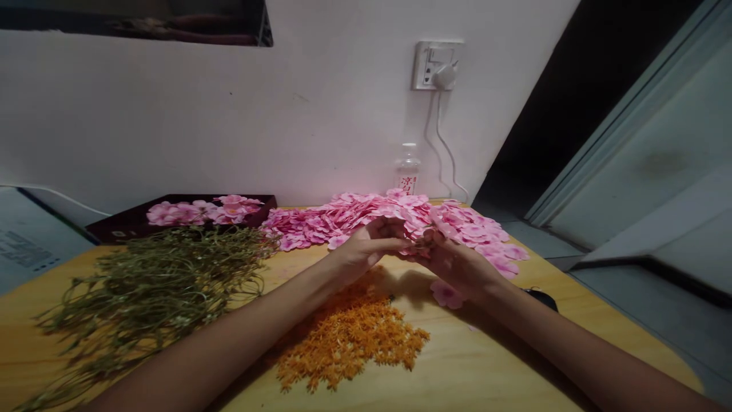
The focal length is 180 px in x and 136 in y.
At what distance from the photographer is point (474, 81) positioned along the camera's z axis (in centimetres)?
36.4

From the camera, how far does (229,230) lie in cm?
34.0

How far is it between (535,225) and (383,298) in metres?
1.668

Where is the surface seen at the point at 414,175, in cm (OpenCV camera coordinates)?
(11.0, -11.0, 45.5)

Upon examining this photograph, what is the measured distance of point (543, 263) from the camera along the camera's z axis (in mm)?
324

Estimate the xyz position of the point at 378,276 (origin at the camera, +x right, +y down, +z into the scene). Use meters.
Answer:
(0.012, 0.150, 0.300)

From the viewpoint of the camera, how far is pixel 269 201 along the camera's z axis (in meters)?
0.479

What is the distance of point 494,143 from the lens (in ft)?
1.536

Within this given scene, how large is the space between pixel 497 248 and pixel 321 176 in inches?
18.33

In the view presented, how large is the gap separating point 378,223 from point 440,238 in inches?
3.27

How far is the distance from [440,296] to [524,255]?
20.5cm

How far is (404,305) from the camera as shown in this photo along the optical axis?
258 mm

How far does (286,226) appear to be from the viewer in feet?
1.301

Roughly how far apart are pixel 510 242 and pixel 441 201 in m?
0.236

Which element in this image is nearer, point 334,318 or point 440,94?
point 334,318

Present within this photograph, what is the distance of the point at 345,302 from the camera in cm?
25.1

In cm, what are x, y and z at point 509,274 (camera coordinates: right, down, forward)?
(23.0, 14.6, 30.1)

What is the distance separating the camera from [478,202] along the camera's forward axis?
154.3 cm

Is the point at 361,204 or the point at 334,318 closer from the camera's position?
the point at 334,318

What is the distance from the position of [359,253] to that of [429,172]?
0.418 metres
